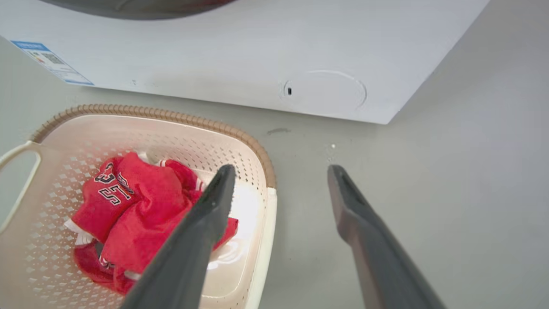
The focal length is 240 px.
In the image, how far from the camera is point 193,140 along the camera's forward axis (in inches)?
11.64

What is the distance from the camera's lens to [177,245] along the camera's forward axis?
3.01 inches

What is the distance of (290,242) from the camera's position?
346mm

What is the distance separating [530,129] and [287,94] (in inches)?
16.99

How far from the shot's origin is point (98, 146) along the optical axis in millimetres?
337

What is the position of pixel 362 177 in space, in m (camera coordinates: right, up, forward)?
(0.141, -0.036, 0.375)

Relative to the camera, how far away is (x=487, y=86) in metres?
0.43

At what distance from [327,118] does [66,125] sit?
382 mm

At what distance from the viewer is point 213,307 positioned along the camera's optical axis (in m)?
0.30

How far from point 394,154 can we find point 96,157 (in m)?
0.47

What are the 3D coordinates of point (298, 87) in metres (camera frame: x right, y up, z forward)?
(0.034, 0.095, 0.339)

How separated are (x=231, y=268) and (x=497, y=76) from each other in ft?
1.93

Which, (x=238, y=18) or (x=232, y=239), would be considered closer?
(x=238, y=18)

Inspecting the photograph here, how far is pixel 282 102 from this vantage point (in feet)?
1.25

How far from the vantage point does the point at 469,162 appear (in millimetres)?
374

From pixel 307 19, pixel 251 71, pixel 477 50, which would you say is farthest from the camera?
pixel 477 50

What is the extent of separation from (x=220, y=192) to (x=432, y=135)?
0.42 m

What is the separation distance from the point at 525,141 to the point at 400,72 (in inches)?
12.13

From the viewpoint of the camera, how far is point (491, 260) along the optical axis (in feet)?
1.04

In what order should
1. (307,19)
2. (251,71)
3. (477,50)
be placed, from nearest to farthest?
(307,19), (251,71), (477,50)

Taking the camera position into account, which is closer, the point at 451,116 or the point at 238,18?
the point at 238,18

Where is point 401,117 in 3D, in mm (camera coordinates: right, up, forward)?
(223, 66, 412)
